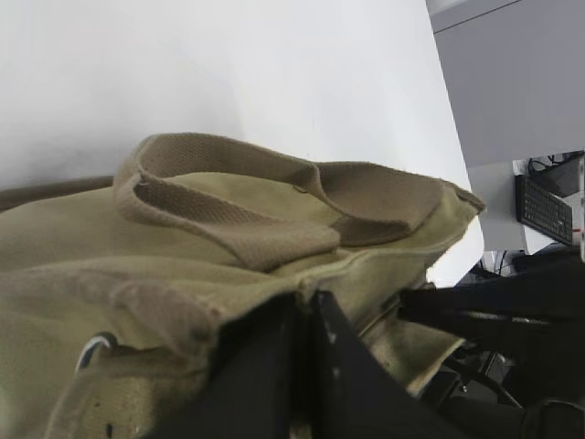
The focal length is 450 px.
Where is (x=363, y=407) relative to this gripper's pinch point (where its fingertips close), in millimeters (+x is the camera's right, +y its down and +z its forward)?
(8, -5, -51)

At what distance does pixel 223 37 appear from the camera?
0.38 meters

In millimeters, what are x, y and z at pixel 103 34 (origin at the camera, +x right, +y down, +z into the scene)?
(-129, -116, 309)

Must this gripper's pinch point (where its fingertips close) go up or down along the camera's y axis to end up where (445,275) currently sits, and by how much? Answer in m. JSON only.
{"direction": "down", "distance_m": 0.059}

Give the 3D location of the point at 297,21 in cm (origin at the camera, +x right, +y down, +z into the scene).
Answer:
(0.5, -18.1, 44.6)

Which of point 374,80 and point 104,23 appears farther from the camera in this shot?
point 374,80

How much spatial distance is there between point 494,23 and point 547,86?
179 mm

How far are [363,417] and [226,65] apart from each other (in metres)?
0.35

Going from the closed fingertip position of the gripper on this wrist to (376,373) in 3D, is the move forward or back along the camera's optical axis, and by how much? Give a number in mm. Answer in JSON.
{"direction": "back", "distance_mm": 40}

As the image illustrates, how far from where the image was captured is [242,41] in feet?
1.29

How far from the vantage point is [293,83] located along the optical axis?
434mm

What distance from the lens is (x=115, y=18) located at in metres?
0.32

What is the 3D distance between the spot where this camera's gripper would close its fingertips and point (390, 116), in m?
0.47

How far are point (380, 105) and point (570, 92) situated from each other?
0.65 m

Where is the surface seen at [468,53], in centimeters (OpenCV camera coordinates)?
(40.6, -34.8, 104.6)

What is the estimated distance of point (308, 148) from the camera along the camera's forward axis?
440mm

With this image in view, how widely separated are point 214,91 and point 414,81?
32.4cm

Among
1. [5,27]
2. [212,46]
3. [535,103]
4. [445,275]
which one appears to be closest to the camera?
[5,27]

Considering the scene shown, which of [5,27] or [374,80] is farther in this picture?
[374,80]

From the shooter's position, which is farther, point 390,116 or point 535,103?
point 535,103

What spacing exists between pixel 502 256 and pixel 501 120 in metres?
0.74

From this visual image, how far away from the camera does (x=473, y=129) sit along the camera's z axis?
111.4cm

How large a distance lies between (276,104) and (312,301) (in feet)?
1.08

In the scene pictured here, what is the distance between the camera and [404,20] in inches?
23.12

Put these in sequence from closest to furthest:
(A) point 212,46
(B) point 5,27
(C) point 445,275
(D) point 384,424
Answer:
1. (D) point 384,424
2. (B) point 5,27
3. (A) point 212,46
4. (C) point 445,275

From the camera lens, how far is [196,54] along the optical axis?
361mm

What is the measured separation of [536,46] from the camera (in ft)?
3.15
